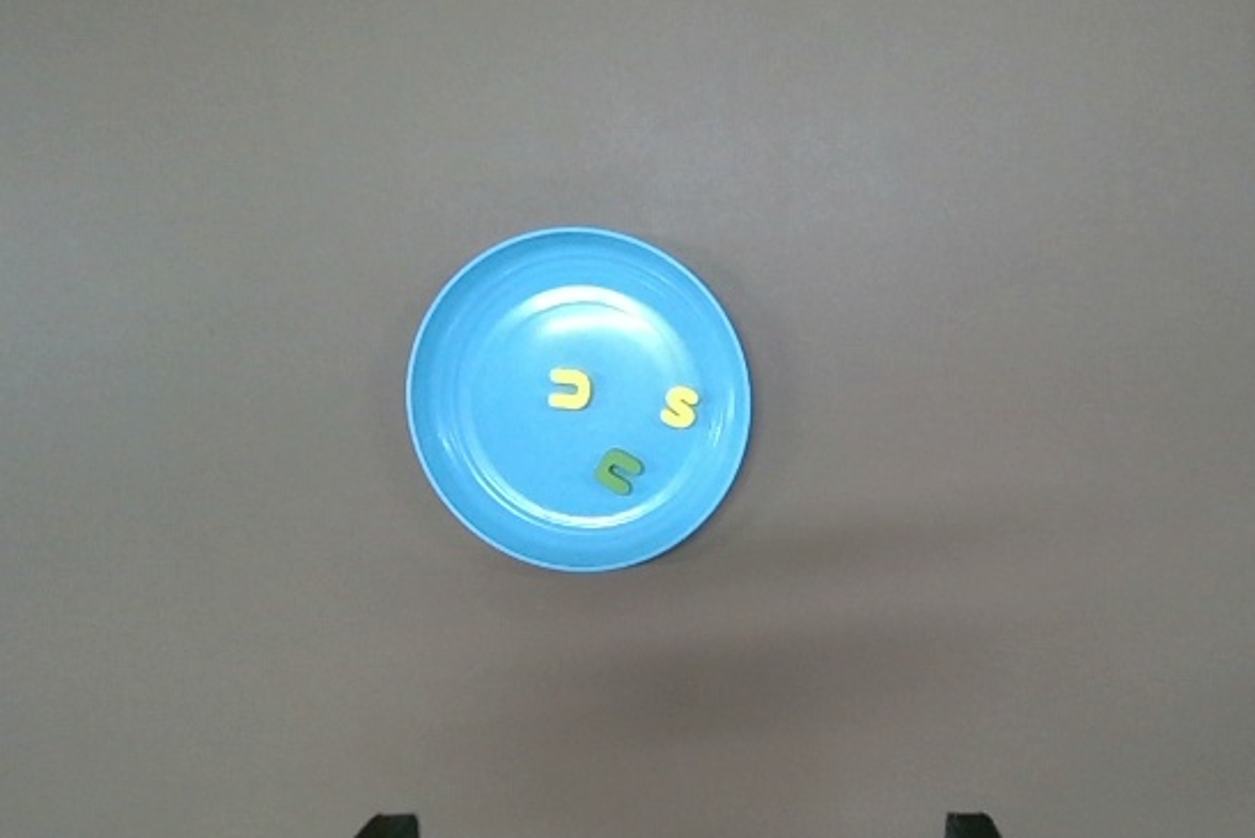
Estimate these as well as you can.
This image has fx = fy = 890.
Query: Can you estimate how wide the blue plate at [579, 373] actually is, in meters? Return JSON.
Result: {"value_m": 0.20}
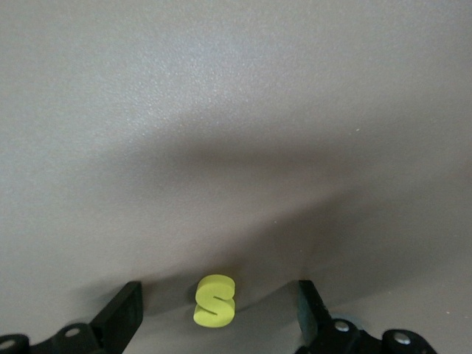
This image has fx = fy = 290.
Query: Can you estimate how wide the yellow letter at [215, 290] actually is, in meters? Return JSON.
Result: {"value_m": 0.02}
